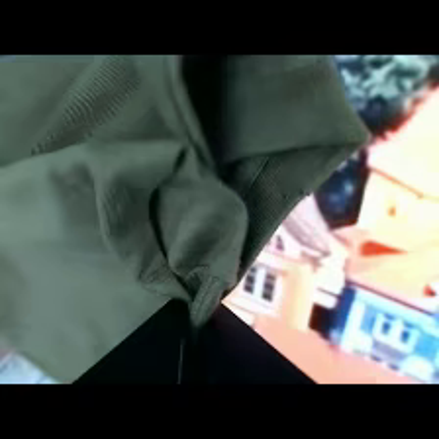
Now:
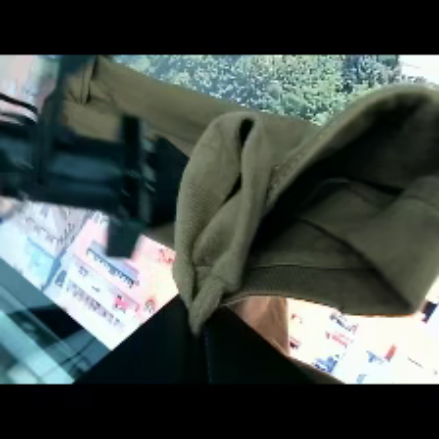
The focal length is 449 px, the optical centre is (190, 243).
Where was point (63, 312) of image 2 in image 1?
out of view
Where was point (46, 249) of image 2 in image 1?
out of view
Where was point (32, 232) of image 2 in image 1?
out of view
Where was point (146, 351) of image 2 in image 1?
on the gripper
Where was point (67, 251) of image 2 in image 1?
out of view
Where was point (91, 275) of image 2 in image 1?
out of view
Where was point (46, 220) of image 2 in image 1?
out of view
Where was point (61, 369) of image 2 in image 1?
out of view
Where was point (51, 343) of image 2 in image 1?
out of view
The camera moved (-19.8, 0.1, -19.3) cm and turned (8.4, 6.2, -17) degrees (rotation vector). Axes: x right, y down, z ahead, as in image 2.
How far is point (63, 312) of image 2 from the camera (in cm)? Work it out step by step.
Match in image 1: out of view, so can't triangulate
Depth ≈ 61.9 cm
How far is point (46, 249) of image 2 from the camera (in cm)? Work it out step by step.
Match in image 1: out of view, so can't triangulate
Depth ≈ 63.2 cm
